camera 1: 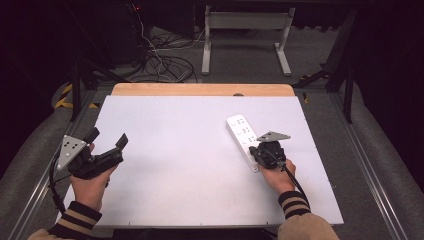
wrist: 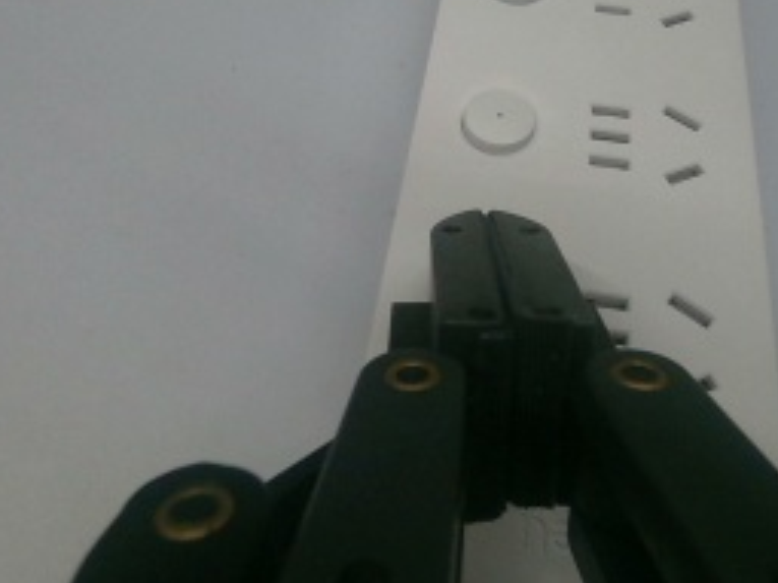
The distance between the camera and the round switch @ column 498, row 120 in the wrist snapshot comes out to thirteen centimetres.
